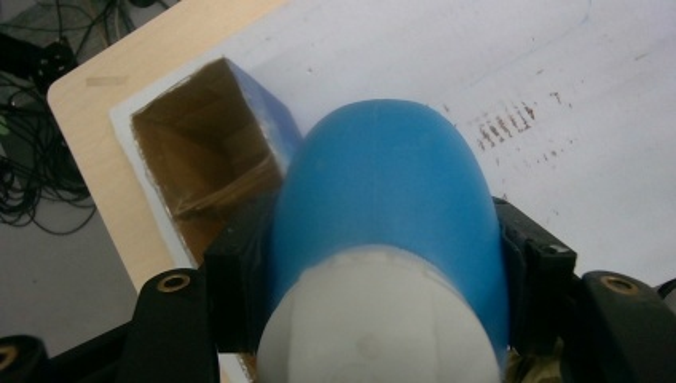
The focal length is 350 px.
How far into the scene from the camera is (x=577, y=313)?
69 mm

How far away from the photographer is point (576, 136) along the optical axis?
39.4 cm

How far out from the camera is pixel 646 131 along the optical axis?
38.4cm

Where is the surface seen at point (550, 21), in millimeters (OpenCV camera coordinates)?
(245, -196, 395)

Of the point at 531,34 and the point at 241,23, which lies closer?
the point at 531,34

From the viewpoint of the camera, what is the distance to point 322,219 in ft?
0.254

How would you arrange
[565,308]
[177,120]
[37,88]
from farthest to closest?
[37,88] > [177,120] > [565,308]

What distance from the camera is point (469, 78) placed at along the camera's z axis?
0.408 metres

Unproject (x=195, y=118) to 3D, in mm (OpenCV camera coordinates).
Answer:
(-145, -74, 351)

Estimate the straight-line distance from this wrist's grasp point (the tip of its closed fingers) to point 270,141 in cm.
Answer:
17.3

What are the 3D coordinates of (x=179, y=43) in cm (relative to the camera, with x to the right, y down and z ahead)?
(-21.7, -20.2, 46.9)

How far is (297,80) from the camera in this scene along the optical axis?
1.427 ft

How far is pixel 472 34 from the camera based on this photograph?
0.407 meters

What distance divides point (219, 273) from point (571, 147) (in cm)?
44.0

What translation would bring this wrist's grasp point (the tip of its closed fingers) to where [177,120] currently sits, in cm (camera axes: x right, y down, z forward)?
(-16.6, -7.7, 22.1)

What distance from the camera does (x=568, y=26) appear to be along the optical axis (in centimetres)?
39.3

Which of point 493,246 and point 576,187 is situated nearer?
point 493,246

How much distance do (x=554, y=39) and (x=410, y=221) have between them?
437 millimetres

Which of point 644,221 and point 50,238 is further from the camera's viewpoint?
point 50,238

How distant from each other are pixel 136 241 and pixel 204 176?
216 mm

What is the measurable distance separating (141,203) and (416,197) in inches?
19.84

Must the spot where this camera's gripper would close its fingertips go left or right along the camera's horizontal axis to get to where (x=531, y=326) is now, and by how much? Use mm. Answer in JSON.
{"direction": "right", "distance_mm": 34}

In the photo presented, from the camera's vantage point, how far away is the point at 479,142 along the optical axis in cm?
40.8

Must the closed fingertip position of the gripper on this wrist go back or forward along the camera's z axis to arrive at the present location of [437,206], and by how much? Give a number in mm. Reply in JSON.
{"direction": "back", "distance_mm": 36}

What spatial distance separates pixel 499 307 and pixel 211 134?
38.7 centimetres

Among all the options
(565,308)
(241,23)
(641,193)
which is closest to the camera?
(565,308)
